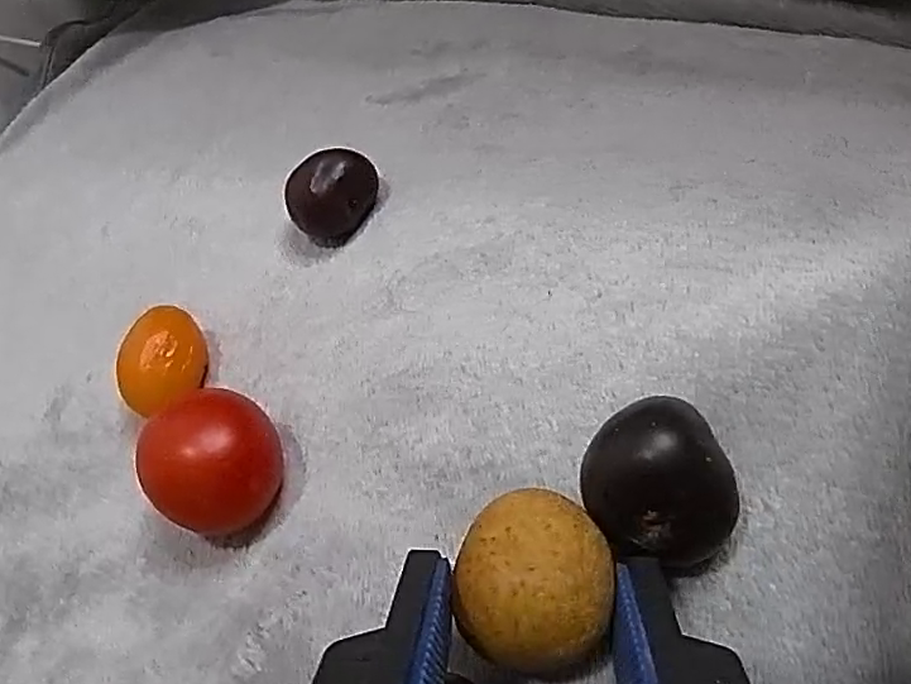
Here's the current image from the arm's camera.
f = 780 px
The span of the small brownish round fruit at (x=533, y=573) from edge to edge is 24 mm.
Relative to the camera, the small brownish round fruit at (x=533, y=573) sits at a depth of 111 mm.
